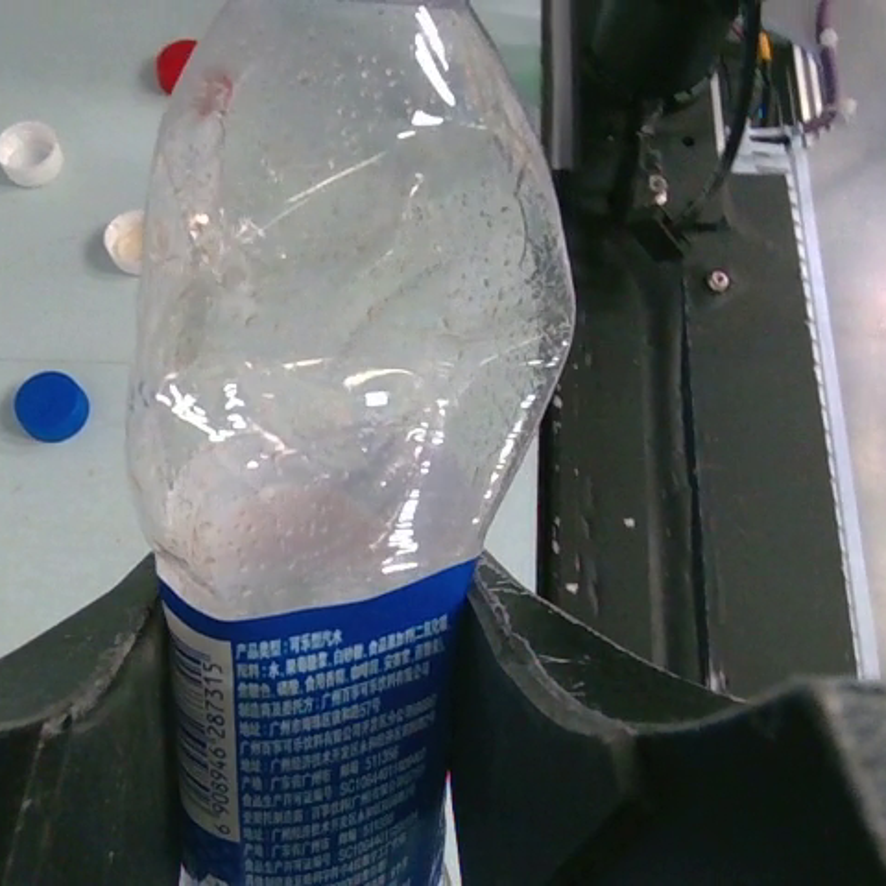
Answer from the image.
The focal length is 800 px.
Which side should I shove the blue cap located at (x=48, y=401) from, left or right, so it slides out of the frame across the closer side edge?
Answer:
Right.
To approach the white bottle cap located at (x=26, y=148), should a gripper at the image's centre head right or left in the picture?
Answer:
Left.
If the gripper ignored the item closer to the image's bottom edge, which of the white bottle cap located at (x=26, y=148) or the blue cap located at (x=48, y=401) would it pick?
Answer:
The white bottle cap.
